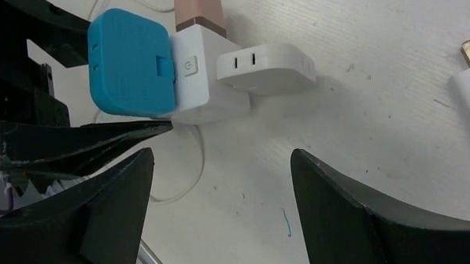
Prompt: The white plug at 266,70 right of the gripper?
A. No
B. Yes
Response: B.

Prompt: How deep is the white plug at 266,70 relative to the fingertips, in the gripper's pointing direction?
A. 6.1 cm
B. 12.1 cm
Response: A.

